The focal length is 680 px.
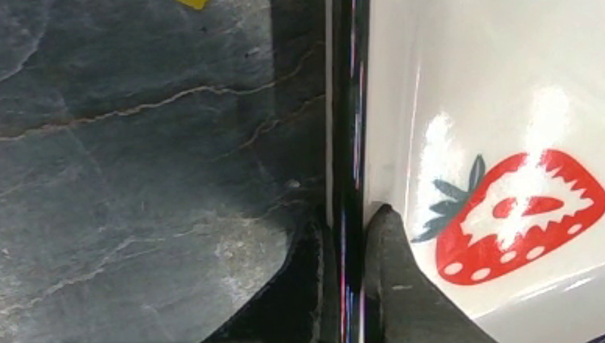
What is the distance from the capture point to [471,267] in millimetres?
182

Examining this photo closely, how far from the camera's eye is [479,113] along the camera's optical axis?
14.8 centimetres

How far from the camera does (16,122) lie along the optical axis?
0.363 ft

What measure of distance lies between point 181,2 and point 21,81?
0.03 meters

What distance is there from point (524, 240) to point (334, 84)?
0.09 metres

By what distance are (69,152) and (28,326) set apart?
0.138ft

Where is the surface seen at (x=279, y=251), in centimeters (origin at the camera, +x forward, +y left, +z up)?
(15.4, 0.5, -1.8)

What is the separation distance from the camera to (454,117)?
14.6 cm

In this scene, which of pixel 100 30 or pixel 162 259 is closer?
pixel 100 30

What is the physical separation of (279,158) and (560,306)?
5.08 inches

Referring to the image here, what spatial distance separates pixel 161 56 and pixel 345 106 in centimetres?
3.7

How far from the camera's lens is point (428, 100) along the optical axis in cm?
14.0

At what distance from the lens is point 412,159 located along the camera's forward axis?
0.489 feet

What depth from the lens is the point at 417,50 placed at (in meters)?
0.13

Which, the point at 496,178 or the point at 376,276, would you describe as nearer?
the point at 376,276

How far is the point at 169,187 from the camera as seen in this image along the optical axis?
5.14 inches

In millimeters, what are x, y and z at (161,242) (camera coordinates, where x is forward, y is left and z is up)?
(138, 28, -14)

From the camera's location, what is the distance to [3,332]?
13.8 cm

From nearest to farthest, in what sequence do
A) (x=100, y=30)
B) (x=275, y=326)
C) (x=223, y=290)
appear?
(x=275, y=326) → (x=100, y=30) → (x=223, y=290)

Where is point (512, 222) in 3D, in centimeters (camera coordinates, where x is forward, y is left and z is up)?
(17.9, -5.7, -1.4)

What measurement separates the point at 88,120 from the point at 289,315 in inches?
1.98

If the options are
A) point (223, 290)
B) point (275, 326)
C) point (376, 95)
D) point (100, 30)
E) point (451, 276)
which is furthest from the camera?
point (451, 276)

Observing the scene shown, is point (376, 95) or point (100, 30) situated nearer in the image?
point (100, 30)
